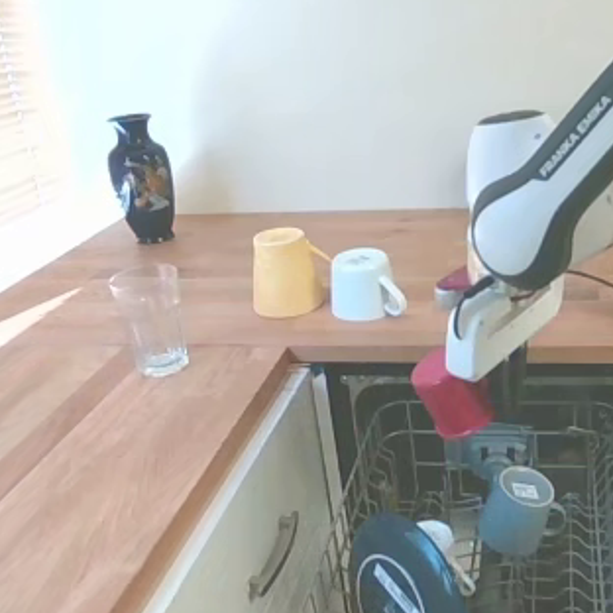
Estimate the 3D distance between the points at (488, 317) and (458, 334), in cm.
3.5
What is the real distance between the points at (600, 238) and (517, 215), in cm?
9.2
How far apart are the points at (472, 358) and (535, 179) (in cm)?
21.7
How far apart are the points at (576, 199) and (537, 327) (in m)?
0.290
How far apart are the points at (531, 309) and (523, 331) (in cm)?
2.6
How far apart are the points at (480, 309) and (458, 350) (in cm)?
4.7
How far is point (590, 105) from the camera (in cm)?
59.8
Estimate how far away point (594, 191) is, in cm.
61.5
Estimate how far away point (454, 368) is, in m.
0.800
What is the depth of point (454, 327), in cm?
77.8
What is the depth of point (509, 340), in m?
0.840
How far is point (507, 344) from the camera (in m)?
0.838
